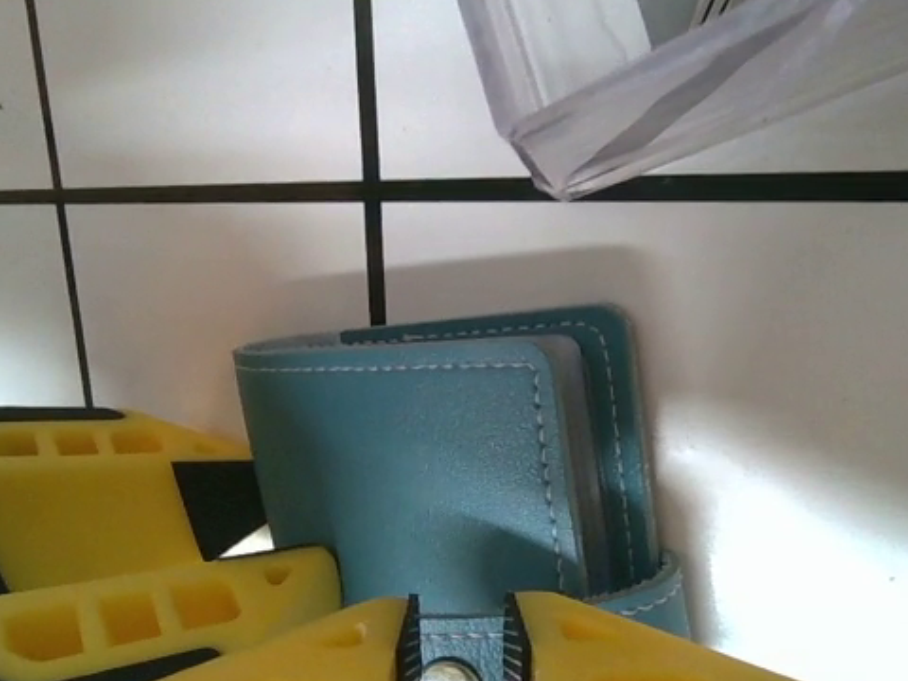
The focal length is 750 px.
Input: Would a 20 mm advance of the TCP along its approach vector fall short of the holder near column 409, row 464?
[1] Yes
[2] No
Output: [1]
Input: Which way is the holder near column 409, row 464 from the fingertips, left or right, and how far?
Output: 8 mm left.
